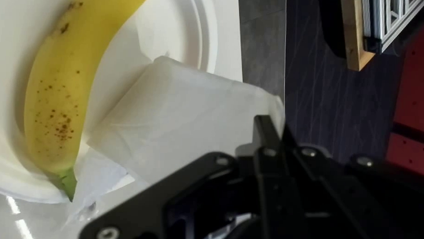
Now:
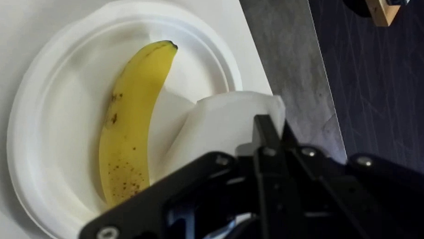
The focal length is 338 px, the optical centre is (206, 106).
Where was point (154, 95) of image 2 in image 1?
[119, 20]
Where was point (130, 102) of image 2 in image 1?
[89, 15]
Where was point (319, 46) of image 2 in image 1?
[284, 85]
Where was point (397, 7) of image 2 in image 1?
[371, 54]
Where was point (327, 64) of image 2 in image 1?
[288, 105]
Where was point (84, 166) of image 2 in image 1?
[8, 79]
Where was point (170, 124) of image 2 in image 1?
[127, 70]
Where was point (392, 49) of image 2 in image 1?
[347, 109]
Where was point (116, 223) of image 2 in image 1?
on the gripper
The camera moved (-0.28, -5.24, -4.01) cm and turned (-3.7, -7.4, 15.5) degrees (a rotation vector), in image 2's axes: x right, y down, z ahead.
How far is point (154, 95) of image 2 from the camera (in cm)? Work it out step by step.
Same point in image 1: (119, 20)
Lens distortion: small
Corrected for the turn = (119, 20) rotated by (3.7, 7.4, -15.5) degrees = (141, 20)
Parallax in y = 20 - 95 = -75 px
Pixels from centre = 20 - 106 = -86 px
Depth = (focal length × move down - pixels from centre × move ahead) / parallax = (338 × (-5.24) - (-86) × (-4.01)) / (-75) = (-1771.12 - 344.86) / (-75) = -2115.98 / (-75) = 28.2 cm
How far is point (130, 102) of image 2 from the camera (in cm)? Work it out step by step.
Same point in image 1: (89, 15)
Lens distortion: small
Corrected for the turn = (89, 15) rotated by (3.7, 7.4, -15.5) degrees = (112, 24)
Parallax in y = 24 - 102 = -78 px
Pixels from centre = 24 - 106 = -82 px
Depth = (focal length × move down - pixels from centre × move ahead) / parallax = (338 × (-5.24) - (-82) × (-4.01)) / (-78) = (-1771.12 - 328.82) / (-78) = -2099.94 / (-78) = 26.9 cm
